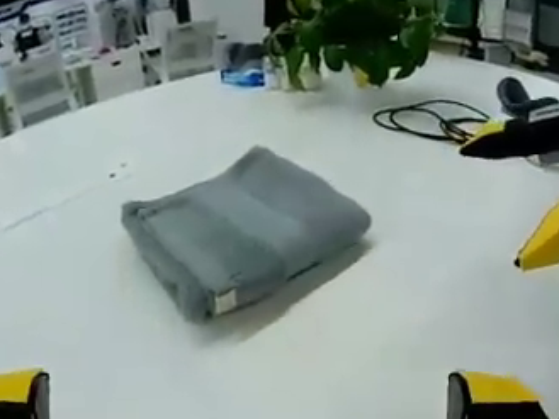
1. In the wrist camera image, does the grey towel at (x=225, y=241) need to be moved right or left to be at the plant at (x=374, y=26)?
right
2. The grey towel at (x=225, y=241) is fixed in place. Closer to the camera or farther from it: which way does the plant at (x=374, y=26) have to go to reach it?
closer
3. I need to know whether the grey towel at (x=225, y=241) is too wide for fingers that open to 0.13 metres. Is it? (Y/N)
Y
